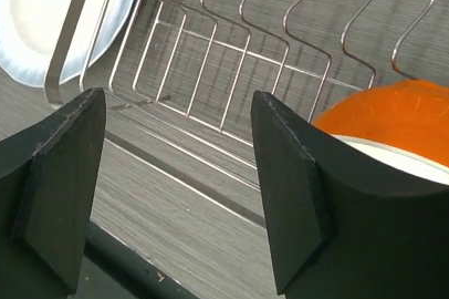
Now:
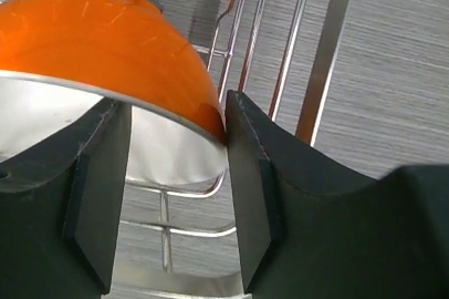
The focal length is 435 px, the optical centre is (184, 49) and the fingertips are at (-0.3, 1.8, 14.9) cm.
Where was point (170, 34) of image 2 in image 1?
out of view
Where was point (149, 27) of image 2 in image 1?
out of view
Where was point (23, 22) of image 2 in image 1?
[370, 110]
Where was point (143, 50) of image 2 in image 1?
out of view
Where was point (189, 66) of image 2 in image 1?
out of view
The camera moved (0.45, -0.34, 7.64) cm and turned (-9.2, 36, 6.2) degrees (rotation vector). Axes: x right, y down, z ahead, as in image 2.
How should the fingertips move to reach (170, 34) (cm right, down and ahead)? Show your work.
In image 1: out of view, so can't triangulate
Depth ≈ 14.9 cm
Right of the camera = (x − centre x) × depth ÷ focal length = (170 − 184) × 14.9 ÷ 435 = -0.5 cm
Down from the camera = (y − centre y) × depth ÷ focal length = (34 − 49) × 14.9 ÷ 435 = -0.5 cm
Offset = (right, down, depth) − fingertips = (-0.5, -0.5, 14.9) − (-0.3, 1.8, 14.9) = (-0.2, -2.3, 0.0) cm
Between the fingers? no
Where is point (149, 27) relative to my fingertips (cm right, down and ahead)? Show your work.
In image 1: out of view, so can't triangulate
Depth ≈ 14.5 cm
Right of the camera = (x − centre x) × depth ÷ focal length = (149 − 184) × 14.5 ÷ 435 = -1.2 cm
Down from the camera = (y − centre y) × depth ÷ focal length = (27 − 49) × 14.5 ÷ 435 = -0.7 cm
Offset = (right, down, depth) − fingertips = (-1.2, -0.7, 14.5) − (-0.3, 1.8, 14.9) = (-0.9, -2.5, -0.4) cm
Between the fingers? no
